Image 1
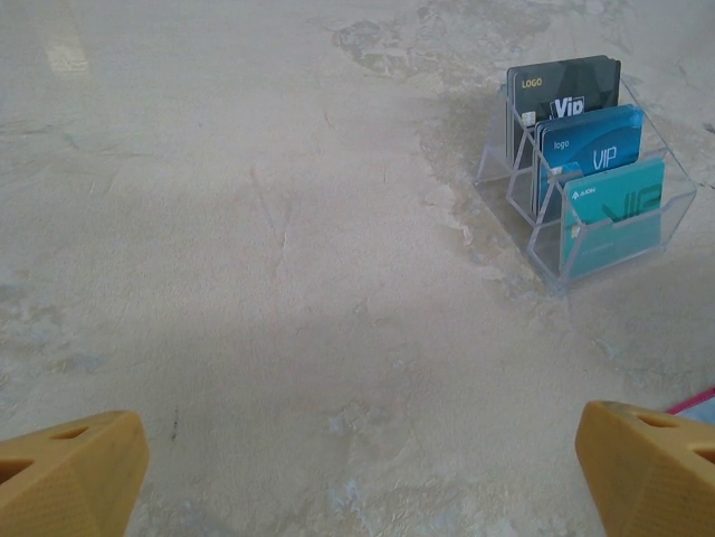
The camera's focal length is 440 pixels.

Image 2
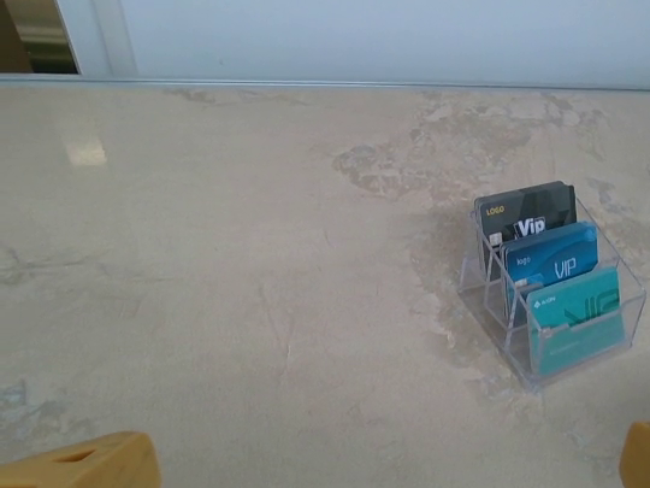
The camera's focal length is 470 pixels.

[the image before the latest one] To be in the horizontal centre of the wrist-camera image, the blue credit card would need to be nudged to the left.
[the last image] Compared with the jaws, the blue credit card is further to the right in the image.
